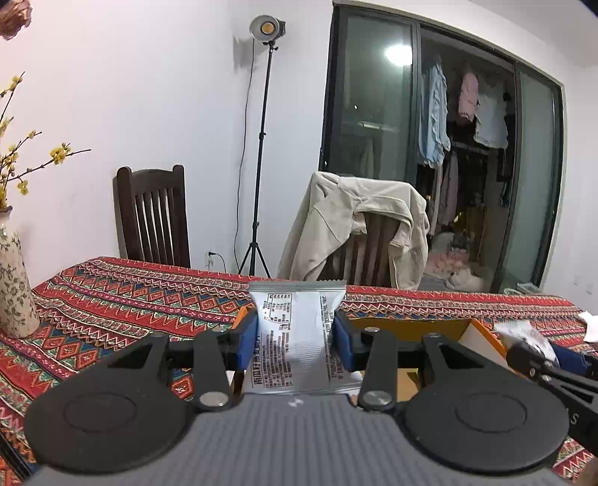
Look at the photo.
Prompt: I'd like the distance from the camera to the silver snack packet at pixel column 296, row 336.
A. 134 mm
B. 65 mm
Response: A

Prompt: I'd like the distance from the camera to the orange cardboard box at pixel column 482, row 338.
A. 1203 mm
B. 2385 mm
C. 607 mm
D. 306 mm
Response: D

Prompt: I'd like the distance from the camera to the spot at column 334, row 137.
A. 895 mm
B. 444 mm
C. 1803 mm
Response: C

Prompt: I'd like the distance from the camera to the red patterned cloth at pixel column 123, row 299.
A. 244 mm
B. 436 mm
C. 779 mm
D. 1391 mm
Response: B

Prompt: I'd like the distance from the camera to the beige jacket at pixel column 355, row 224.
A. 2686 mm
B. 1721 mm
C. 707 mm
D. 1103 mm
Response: D

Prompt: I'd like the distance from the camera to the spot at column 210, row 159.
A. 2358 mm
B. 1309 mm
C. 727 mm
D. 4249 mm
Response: B

